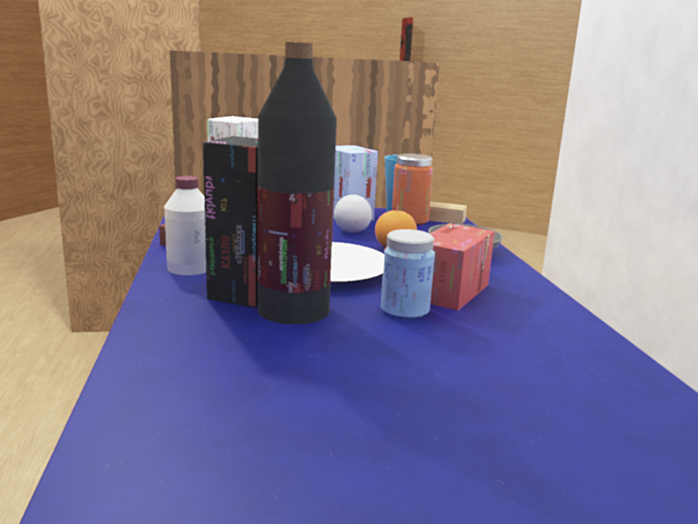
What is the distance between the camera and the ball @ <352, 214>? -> 1.093 meters
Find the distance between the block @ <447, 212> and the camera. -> 1.228 meters
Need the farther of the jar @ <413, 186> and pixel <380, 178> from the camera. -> Pixel <380, 178>
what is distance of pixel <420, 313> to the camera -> 0.767 meters
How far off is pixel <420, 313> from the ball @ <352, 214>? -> 0.365 meters
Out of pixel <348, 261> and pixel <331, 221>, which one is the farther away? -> Pixel <348, 261>
